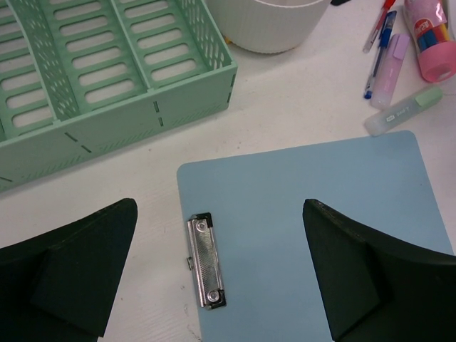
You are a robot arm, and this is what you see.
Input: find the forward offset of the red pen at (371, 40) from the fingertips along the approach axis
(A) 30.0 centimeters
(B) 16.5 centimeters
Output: (A)
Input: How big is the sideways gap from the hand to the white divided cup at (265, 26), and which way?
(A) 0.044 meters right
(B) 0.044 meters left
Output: (A)
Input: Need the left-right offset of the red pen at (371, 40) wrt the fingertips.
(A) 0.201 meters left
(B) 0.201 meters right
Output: (B)
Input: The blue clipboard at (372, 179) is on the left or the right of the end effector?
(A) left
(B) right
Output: (B)
